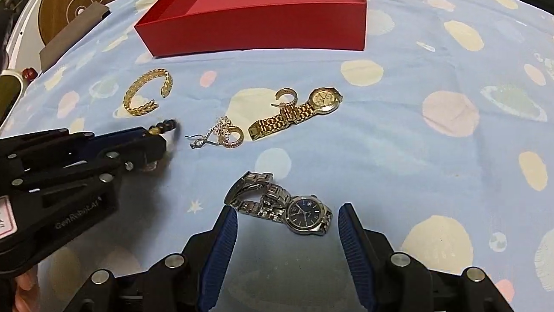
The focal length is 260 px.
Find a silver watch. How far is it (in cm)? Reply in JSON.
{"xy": [303, 214], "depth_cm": 14.9}
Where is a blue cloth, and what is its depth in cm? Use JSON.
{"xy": [477, 134], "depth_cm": 15.5}
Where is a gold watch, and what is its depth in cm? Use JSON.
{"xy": [325, 99], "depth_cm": 19.2}
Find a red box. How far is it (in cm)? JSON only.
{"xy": [301, 10], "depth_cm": 19.3}
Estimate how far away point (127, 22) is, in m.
0.368
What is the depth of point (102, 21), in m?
0.409
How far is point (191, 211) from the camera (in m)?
0.165
